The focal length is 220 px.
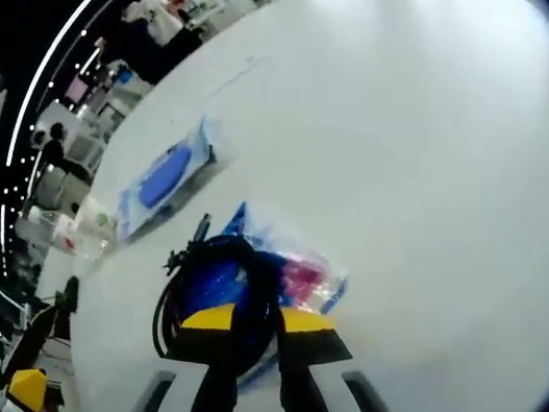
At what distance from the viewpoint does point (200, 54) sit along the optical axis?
2.005 ft

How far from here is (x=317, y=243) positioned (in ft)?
0.482

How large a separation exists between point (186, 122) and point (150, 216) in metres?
0.189

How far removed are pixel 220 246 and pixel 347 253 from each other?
94 mm

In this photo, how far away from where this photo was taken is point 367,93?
0.595ft

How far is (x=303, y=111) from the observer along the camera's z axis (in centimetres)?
21.2

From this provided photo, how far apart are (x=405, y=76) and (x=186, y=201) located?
277mm

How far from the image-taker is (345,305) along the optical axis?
0.120 m

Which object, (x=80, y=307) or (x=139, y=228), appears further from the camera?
(x=80, y=307)

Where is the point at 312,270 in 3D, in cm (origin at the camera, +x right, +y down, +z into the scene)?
(2.5, 4.2, 14.0)

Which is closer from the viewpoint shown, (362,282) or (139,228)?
(362,282)

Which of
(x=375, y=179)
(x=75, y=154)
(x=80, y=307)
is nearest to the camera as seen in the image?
(x=375, y=179)

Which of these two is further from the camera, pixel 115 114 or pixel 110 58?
pixel 115 114

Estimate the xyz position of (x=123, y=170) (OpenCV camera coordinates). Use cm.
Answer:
(-36.7, -9.0, 44.5)

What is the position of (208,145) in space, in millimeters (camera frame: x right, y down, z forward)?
(-68, -64, 218)

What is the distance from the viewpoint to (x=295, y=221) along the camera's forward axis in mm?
163

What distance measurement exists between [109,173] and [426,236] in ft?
2.373

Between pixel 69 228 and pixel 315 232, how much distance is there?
411 millimetres

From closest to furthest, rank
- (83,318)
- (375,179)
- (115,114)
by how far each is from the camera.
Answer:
(375,179), (83,318), (115,114)

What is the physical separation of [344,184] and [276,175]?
0.061m

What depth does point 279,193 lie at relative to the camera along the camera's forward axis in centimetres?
18.1

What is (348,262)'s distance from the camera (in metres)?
0.131

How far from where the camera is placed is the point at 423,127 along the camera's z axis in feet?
0.458
